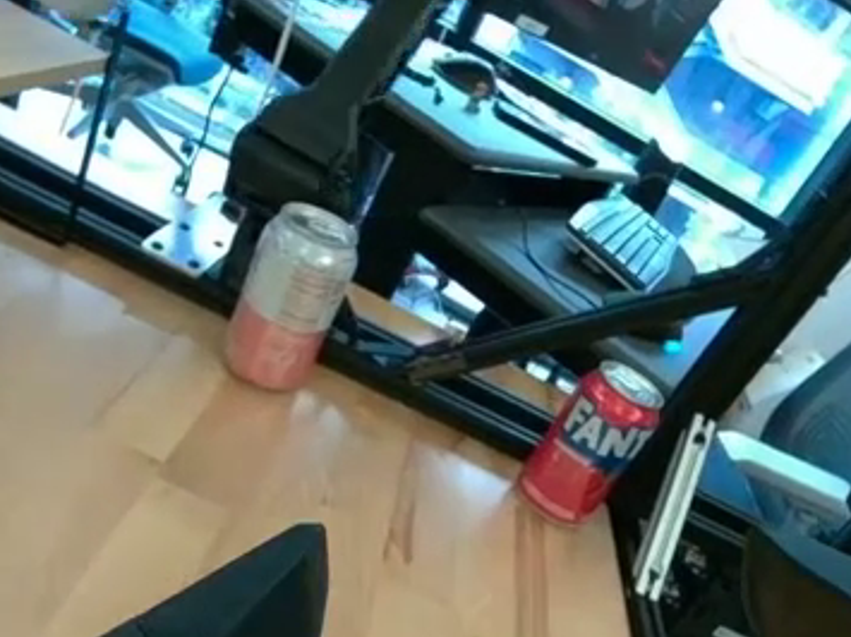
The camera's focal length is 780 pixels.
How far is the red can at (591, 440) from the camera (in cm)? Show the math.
Actual span ≈ 12.8 cm
Edge pixels: (541, 511), (640, 373)
Apparent span = sqrt((640 - 541)^2 + (511 - 373)^2) = 170 px
Distance = focal length * actual span / apparent span = 780 * 12.8 / 170 = 58.7 cm
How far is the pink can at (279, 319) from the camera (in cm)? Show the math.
Actual span ≈ 12.9 cm
Edge pixels: (253, 383), (325, 211)
Apparent span = sqrt((325 - 253)^2 + (383 - 211)^2) = 186 px
Distance = focal length * actual span / apparent span = 780 * 12.9 / 186 = 54.1 cm
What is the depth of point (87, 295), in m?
0.538
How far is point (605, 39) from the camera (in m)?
1.037
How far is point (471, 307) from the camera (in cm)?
89.4
